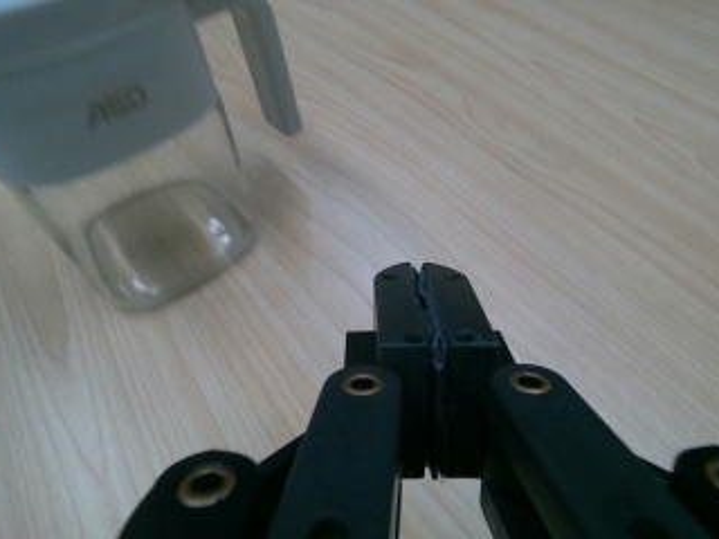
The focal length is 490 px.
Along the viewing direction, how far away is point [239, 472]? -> approx. 5.8 cm
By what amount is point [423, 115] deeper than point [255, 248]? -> approx. 5.3 cm
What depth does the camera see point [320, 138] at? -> approx. 26.2 cm
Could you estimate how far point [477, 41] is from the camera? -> approx. 31.8 cm
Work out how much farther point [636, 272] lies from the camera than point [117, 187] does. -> approx. 3.4 cm
